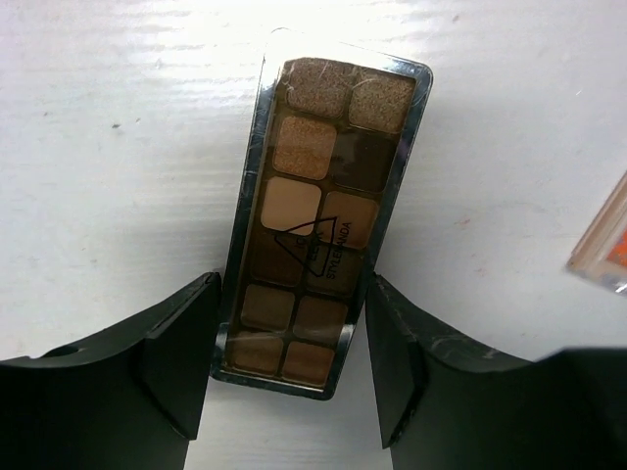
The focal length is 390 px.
Q1. Estimate how far from the lens the long brown eyeshadow palette at pixel (340, 107) is. Answer in m. Tell me briefly.
A1. Approximately 0.124 m.

Q2. Would you mind estimating how wide the long brown eyeshadow palette at pixel (340, 107) is, in m? Tell me briefly.
A2. 0.052 m

Q3. What is the longest measurement of the long brown eyeshadow palette at pixel (340, 107), in m? Tell me briefly.
A3. That's around 0.131 m.

